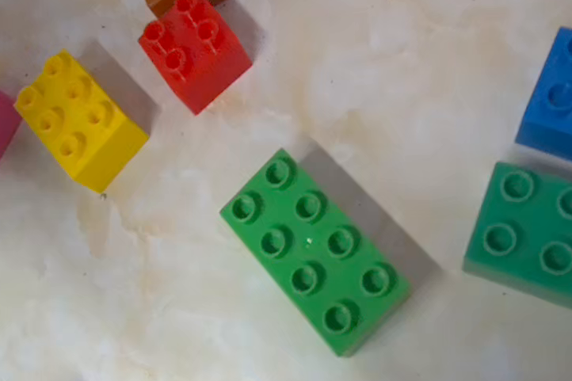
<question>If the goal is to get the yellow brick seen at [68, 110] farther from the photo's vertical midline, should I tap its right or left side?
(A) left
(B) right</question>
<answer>(B)</answer>
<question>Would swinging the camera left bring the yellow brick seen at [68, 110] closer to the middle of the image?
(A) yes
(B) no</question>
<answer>(A)</answer>
